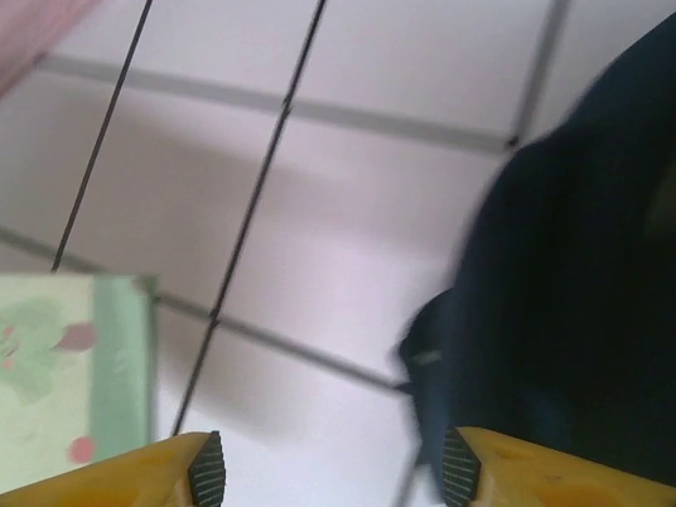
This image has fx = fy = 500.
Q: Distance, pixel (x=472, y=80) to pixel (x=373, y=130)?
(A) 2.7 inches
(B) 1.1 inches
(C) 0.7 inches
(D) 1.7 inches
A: (D) 1.7 inches
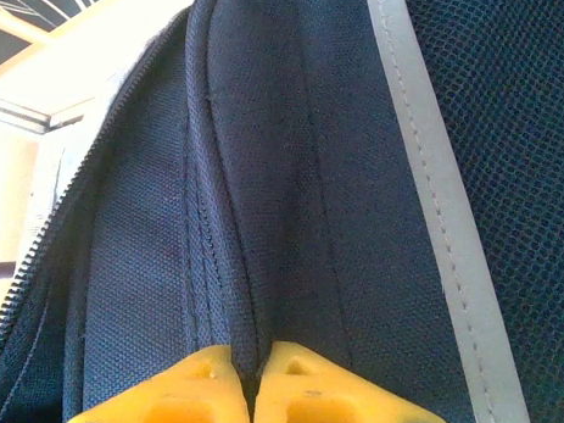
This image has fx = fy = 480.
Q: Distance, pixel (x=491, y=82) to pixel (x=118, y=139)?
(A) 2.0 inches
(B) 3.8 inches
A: (B) 3.8 inches
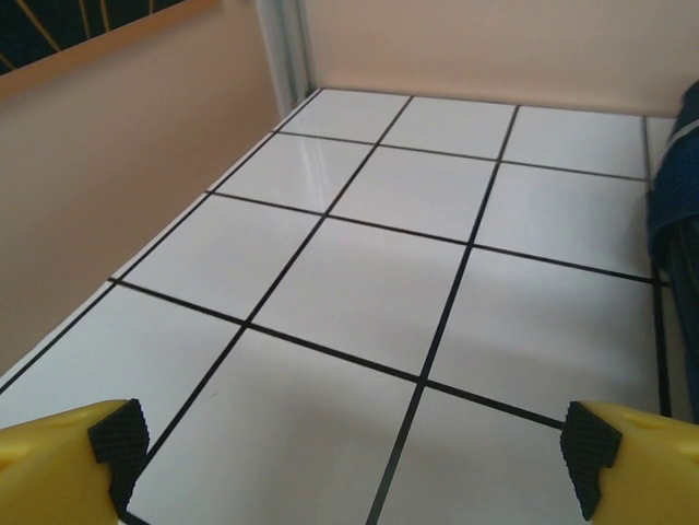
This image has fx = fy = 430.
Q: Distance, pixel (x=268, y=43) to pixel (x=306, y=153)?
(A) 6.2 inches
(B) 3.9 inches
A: (A) 6.2 inches
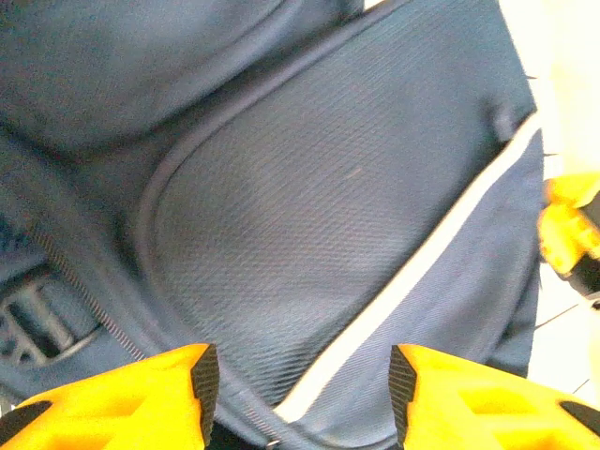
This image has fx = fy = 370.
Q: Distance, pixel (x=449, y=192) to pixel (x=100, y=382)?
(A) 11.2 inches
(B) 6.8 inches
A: (B) 6.8 inches
